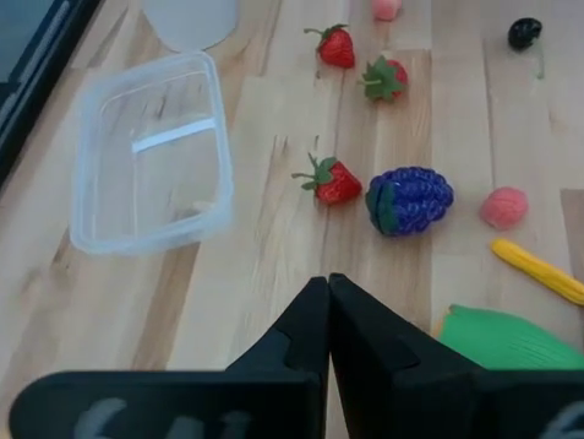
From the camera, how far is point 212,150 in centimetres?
35.6

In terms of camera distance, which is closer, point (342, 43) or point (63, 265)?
point (63, 265)

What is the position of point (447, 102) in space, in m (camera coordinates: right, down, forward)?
(0.131, -0.098, 0.334)

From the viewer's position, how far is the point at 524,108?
0.32m

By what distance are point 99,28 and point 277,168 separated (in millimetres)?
319

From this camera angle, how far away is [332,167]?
292mm

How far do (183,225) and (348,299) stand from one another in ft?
0.64

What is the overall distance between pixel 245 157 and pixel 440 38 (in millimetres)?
212

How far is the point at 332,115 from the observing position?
1.147ft

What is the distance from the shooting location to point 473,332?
213 mm

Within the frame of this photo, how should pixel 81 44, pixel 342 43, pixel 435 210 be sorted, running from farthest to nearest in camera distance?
pixel 81 44 → pixel 342 43 → pixel 435 210

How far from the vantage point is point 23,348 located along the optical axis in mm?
300

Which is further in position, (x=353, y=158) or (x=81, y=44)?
(x=81, y=44)

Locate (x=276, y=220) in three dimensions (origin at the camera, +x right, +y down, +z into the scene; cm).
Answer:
(-1.3, 0.1, 31.2)

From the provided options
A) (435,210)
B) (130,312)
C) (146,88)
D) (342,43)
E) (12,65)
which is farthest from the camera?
(12,65)

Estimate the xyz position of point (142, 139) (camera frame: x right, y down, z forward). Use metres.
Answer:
(-0.143, -0.077, 0.378)

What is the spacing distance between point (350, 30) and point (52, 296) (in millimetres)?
364

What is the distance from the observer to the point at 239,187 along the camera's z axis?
33.3 cm

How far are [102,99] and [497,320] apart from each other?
0.34 m

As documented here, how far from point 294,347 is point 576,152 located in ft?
1.04

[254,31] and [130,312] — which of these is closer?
[130,312]

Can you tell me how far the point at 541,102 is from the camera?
1.043ft

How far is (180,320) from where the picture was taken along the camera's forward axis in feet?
0.94
